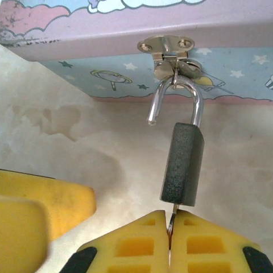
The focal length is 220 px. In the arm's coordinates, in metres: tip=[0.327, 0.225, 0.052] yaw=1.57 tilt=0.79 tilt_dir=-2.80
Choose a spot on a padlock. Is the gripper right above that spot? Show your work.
Padlock: pixel (182, 165)
Going straight down, the gripper lands at: (189, 217)
Gap right in the picture ≈ 0.011 m (measured in the arm's xy plane; from this camera angle, the point appears left of the landing spot)
Gap up in the picture ≈ 0.021 m
Picture right, in the arm's axes = (cos(yaw), sin(yaw)) = (cos(1.57), sin(1.57)) = (0.001, 1.000)
Picture up, in the arm's axes = (-sin(yaw), cos(yaw)) = (-1.000, 0.001)
Move = gap right · picture right + gap up · picture up = 0.011 · (0.001, 1.000) + 0.021 · (-1.000, 0.001) = (-0.021, 0.011) m
Target = tip + move = (0.327, 0.225) + (-0.021, 0.011) = (0.306, 0.236) m
Length of the move = √((-0.021)² + 0.011²) = 0.024 m
Lined up (within 0.02 m)? 0.024 ≥ 0.02, so no
